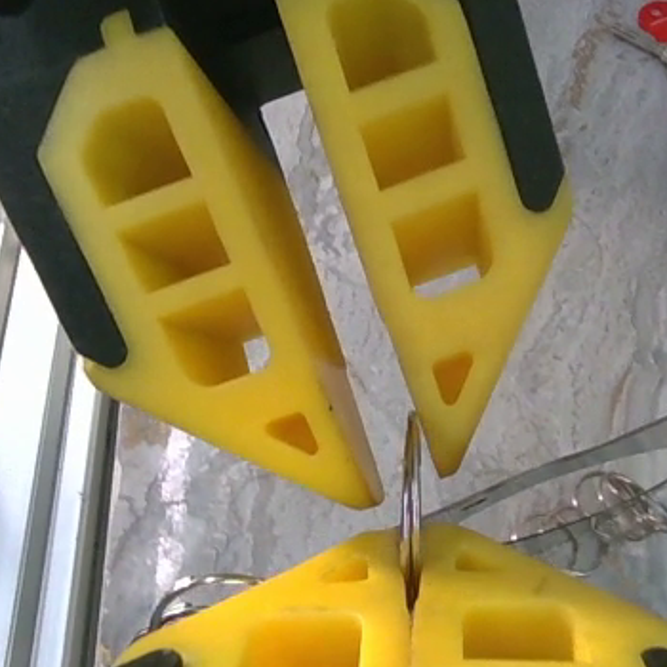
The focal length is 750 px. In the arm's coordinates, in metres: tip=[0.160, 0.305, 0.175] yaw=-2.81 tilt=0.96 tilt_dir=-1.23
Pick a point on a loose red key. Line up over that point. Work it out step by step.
Loose red key: at (664, 25)
Where the gripper would land: (413, 650)
Offset right in the image ≈ 0.120 m
Offset up in the image ≈ 0.258 m
Image right, in the arm's axes = (cos(yaw), sin(yaw)) = (cos(-2.81), sin(-2.81)) = (-0.946, -0.326)
Image up, in the arm's axes = (-sin(yaw), cos(yaw)) = (0.326, -0.946)
Move = offset right × image right + offset up × image up = 0.120 × (-0.946, -0.326) + 0.258 × (0.326, -0.946) = (-0.029, -0.283) m
Target = tip + move = (0.160, 0.305) + (-0.029, -0.283) = (0.131, 0.022) m
Distance to move = √((-0.029)² + (-0.283)²) = 0.284 m
Lined up to begin with (within 0.02 m)? 0.284 ≥ 0.02, so no
